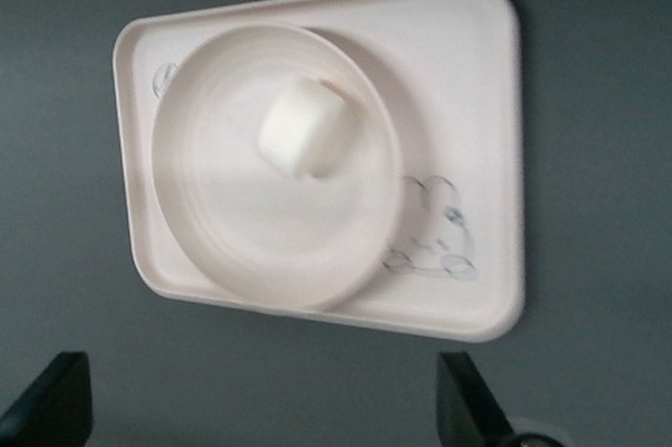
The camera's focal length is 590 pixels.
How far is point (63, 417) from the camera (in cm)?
13.4
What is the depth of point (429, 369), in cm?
38.7
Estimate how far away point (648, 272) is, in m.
0.319
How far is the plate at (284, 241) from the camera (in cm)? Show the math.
Physical size ≈ 20.0 cm
Edge pixels: (277, 25), (277, 308)
Size in pixels = 308 - 25 = 283 px
Distance = focal length * physical size / size in pixels = 590 * 20.0 / 283 = 41.7 cm
